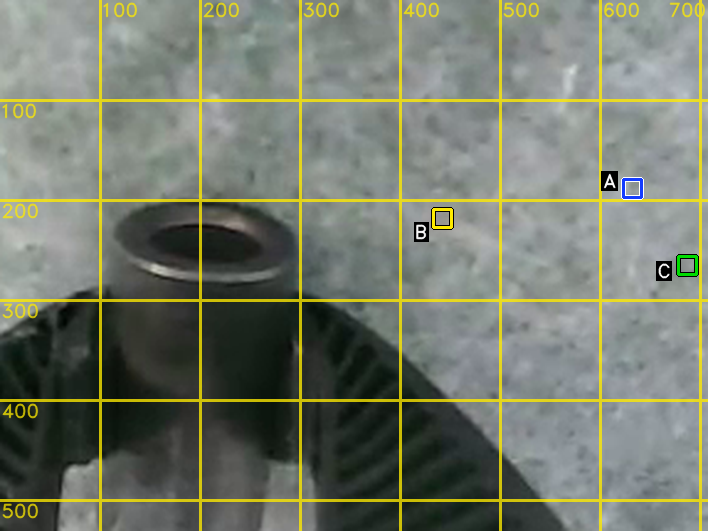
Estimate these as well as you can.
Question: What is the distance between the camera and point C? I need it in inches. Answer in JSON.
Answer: {"estimate_in": 4.8}

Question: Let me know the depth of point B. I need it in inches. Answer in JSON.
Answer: {"estimate_in": 4.6}

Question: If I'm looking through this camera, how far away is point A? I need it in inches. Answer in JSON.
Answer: {"estimate_in": 4.7}

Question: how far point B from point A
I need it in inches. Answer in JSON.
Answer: {"estimate_in": 0.8}

